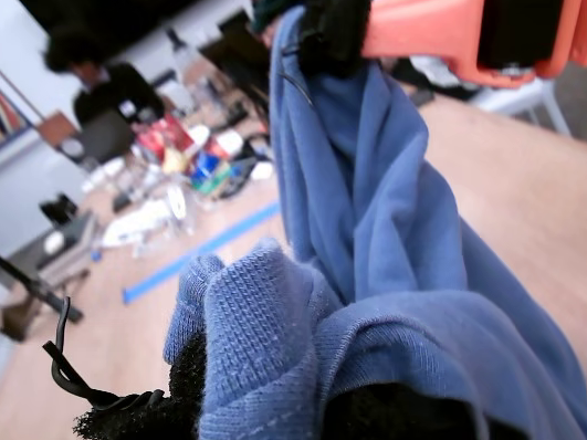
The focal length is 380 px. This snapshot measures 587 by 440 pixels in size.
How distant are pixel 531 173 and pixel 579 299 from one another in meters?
0.19

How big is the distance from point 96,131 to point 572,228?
158.0cm

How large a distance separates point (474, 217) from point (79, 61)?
186.5cm

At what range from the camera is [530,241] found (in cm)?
40.1

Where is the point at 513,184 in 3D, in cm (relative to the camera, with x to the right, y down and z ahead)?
(27.3, -4.5, 46.8)

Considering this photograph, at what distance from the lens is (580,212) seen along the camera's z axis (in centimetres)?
39.6

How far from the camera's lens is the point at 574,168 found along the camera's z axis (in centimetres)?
44.0

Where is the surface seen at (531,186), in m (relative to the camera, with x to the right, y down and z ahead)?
(0.285, -0.040, 0.452)

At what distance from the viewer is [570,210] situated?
0.40 metres

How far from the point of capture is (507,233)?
42.0 centimetres

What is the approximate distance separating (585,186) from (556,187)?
0.089 feet

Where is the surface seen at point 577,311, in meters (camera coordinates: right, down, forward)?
(0.250, 0.080, 0.331)

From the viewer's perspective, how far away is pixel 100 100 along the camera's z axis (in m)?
1.84

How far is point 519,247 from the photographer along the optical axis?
0.40 meters

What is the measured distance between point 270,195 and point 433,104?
1.135ft

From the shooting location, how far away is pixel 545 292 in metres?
0.36

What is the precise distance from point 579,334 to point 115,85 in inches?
78.49

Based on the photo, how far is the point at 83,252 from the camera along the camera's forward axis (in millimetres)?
960
